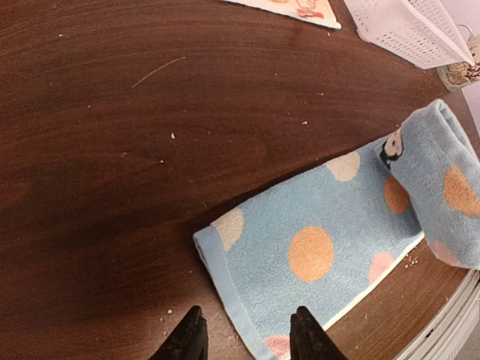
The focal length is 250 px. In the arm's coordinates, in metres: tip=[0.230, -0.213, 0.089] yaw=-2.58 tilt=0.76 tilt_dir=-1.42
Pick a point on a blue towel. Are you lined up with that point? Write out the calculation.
Blue towel: at (313, 243)
Going straight down, the gripper lands at: (207, 289)
Offset right in the image ~ 0.086 m
Offset up in the image ~ 0.034 m
Image right, in the arm's axes = (cos(yaw), sin(yaw)) = (cos(-2.58), sin(-2.58)) = (-0.846, -0.533)
Image up, in the arm's axes = (-sin(yaw), cos(yaw)) = (0.533, -0.846)
Move = offset right * image right + offset up * image up = 0.086 * (-0.846, -0.533) + 0.034 * (0.533, -0.846) = (-0.055, -0.075) m
Goal = tip + move = (0.230, -0.213) + (-0.055, -0.075) = (0.175, -0.288) m
Length of the move = sqrt((-0.055)**2 + (-0.075)**2) = 0.093 m
Lined up (within 0.02 m)? 0.093 >= 0.02, so no
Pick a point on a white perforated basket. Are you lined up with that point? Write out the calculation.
White perforated basket: at (415, 29)
Going straight down, the gripper lands at: (207, 289)
Offset right in the image ~ 0.237 m
Offset up in the image ~ 0.295 m
Image right, in the arm's axes = (cos(yaw), sin(yaw)) = (cos(-2.58), sin(-2.58)) = (-0.846, -0.533)
Image up, in the arm's axes = (-sin(yaw), cos(yaw)) = (0.533, -0.846)
Move = offset right * image right + offset up * image up = 0.237 * (-0.846, -0.533) + 0.295 * (0.533, -0.846) = (-0.043, -0.376) m
Goal = tip + move = (0.230, -0.213) + (-0.043, -0.376) = (0.187, -0.589) m
Length of the move = sqrt((-0.043)**2 + (-0.376)**2) = 0.378 m
Lined up (within 0.02 m)? 0.378 >= 0.02, so no
